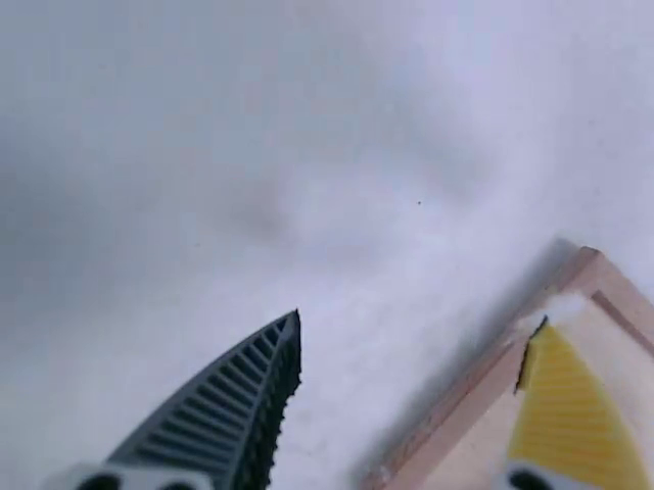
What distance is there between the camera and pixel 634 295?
164 mm

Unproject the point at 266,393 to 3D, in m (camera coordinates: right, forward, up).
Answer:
(-0.013, 0.096, -0.031)

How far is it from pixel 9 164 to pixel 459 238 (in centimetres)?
13.8

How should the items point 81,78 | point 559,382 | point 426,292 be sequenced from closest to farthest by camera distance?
point 559,382 → point 81,78 → point 426,292

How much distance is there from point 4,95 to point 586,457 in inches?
6.60

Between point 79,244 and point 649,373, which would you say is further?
point 649,373

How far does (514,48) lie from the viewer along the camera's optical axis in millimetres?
147

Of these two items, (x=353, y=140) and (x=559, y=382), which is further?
(x=353, y=140)

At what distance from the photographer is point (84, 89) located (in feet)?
0.44

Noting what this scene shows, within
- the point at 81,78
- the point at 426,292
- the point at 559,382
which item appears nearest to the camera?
the point at 559,382

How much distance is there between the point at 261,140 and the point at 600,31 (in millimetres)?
115

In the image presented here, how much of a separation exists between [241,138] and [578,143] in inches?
4.34

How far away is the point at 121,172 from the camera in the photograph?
0.14 m

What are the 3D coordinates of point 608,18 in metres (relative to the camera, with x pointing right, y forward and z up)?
(0.091, 0.149, 0.074)

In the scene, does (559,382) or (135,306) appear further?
(135,306)

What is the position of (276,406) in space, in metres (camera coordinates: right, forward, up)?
(-0.011, 0.100, -0.035)

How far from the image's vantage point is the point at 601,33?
15.0 cm

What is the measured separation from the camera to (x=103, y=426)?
0.15 meters

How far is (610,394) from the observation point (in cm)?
16.9

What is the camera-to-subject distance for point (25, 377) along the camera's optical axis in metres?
0.14

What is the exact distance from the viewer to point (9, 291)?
138 mm

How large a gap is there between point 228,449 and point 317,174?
0.09 meters
